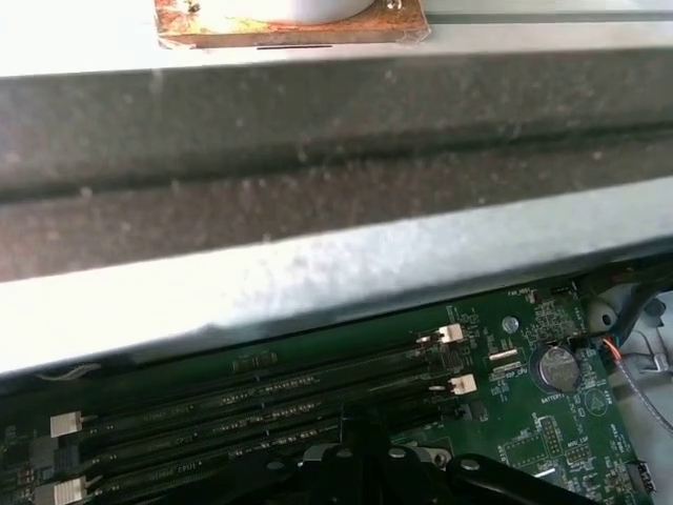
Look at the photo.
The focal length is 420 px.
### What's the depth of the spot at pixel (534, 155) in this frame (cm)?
Approximately 3.5 cm

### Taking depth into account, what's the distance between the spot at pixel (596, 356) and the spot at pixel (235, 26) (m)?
Approximately 0.253 m

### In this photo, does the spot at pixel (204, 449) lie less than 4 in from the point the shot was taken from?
Nope

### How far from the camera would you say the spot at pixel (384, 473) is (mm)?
Approximately 99 mm

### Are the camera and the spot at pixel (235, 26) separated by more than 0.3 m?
Nope

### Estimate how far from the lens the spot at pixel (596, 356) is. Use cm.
Approximately 20.2 cm

